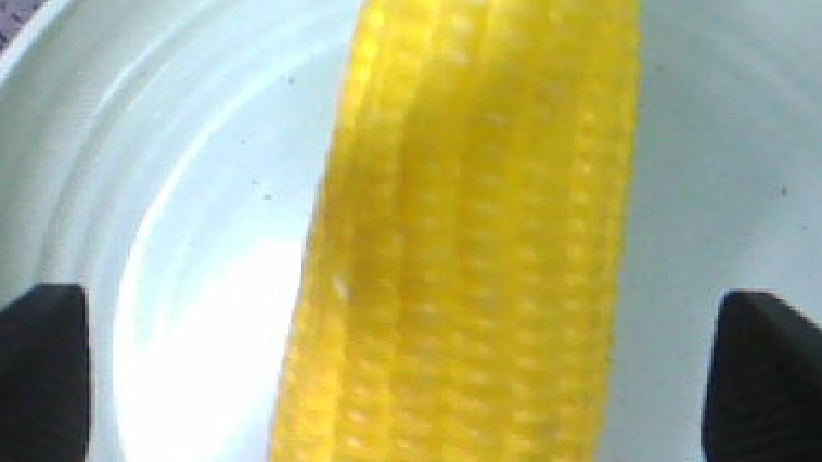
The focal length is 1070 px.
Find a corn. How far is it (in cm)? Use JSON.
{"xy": [447, 348], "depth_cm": 13.6}
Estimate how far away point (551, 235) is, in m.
0.139
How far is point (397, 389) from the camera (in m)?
0.136
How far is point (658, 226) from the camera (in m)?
0.185
